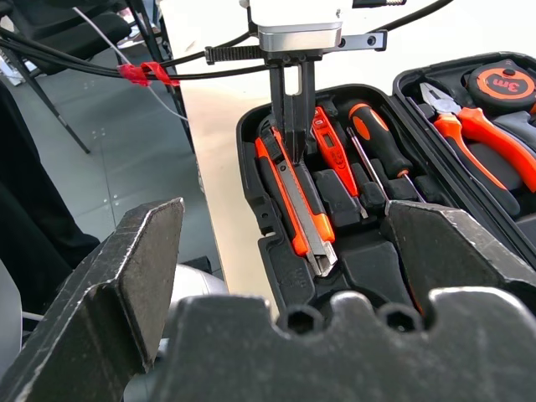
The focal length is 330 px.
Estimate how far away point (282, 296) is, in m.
0.20
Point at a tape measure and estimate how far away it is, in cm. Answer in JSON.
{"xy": [501, 88], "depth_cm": 28.5}
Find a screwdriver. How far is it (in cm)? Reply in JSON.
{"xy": [332, 150], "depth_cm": 26.9}
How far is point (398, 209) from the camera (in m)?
0.10
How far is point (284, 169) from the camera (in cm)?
25.9
